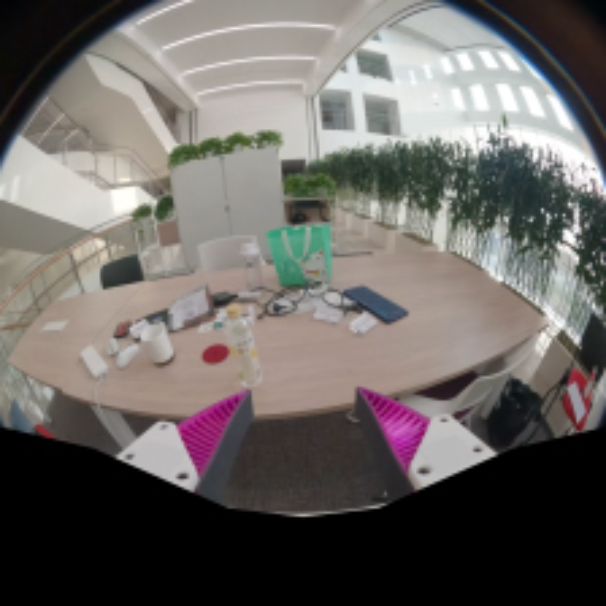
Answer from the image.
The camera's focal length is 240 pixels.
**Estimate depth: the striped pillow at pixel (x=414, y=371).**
This photo doesn't show any striped pillow.

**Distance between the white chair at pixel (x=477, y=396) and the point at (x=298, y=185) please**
approximately 3347 mm

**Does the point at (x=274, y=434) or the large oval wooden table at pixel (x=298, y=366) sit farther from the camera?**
the point at (x=274, y=434)

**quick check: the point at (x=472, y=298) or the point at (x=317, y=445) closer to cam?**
the point at (x=472, y=298)

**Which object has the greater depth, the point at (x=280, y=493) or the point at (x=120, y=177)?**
the point at (x=120, y=177)

